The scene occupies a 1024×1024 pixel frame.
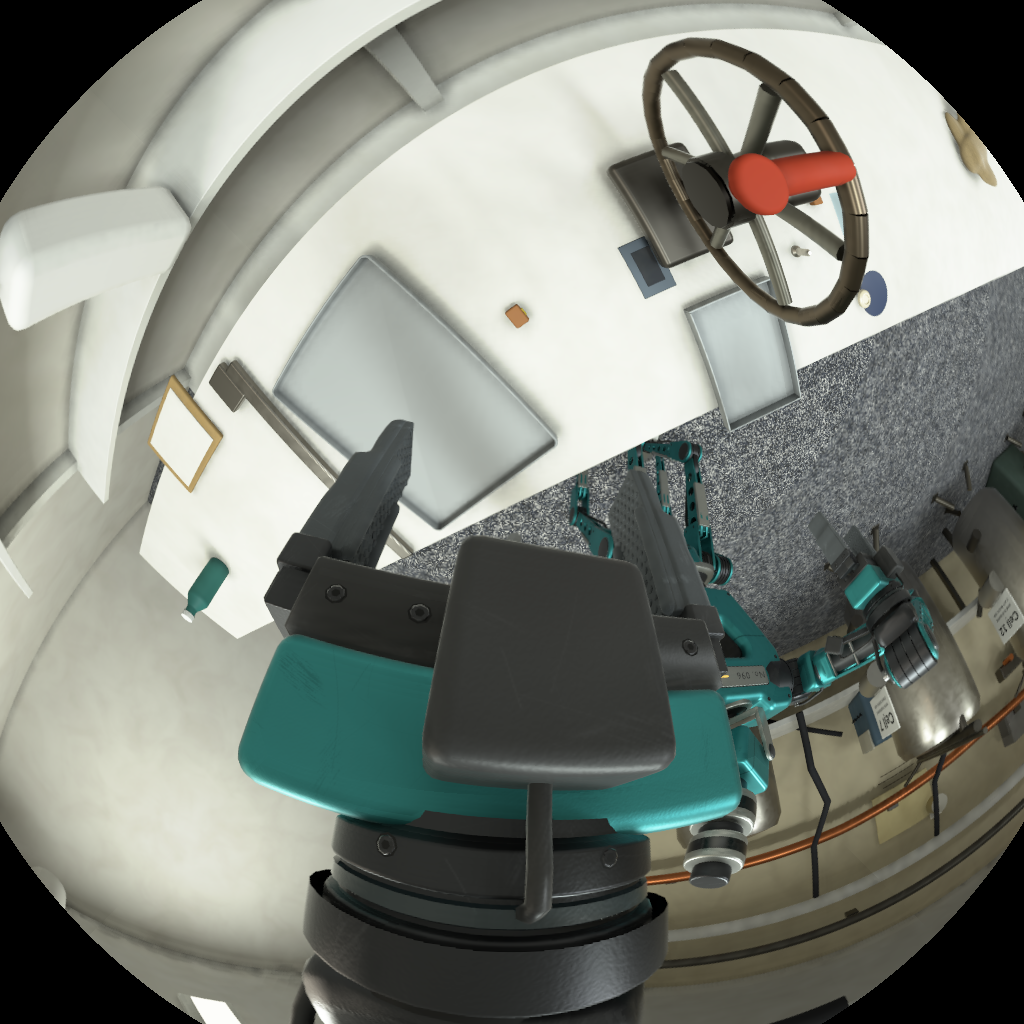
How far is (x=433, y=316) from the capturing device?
44.1 cm

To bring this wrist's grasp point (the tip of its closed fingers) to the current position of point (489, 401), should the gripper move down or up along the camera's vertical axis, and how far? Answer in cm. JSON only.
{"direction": "up", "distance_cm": 15.3}

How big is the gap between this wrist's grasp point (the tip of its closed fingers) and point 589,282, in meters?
0.413

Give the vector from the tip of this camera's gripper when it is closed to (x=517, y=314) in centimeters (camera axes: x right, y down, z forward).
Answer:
(0.5, -25.3, 28.8)

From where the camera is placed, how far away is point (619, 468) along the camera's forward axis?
5.214 ft

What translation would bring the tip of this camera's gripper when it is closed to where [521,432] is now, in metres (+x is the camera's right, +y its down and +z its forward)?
(0.013, -0.110, 0.417)

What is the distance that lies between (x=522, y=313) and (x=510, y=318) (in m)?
0.018

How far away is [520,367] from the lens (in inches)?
20.08

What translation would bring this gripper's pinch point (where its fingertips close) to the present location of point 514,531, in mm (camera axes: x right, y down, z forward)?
(10, 119, 1706)

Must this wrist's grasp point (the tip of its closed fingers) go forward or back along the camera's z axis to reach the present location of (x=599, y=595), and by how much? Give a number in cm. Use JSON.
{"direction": "back", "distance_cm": 10.5}

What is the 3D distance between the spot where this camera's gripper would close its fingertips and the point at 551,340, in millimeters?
401

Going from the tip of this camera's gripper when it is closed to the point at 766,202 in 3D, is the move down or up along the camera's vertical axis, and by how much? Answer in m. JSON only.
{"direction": "up", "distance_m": 0.119}

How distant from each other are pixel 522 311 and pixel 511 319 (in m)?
0.019

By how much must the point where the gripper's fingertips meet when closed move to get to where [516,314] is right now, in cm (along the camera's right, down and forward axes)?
(0.3, -25.3, 28.8)

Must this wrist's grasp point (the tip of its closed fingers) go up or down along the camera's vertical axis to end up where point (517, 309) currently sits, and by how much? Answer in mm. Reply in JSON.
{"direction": "up", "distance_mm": 259}

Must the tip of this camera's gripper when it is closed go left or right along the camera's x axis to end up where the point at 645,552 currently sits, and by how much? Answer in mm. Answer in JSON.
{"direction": "right", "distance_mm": 45}

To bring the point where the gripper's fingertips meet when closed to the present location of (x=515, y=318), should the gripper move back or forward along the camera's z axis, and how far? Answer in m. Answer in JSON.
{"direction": "forward", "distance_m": 0.292}

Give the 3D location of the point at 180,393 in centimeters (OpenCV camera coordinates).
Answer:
(-71.0, -25.4, 51.1)

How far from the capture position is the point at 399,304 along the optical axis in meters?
0.446

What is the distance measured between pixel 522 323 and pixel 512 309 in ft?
0.081
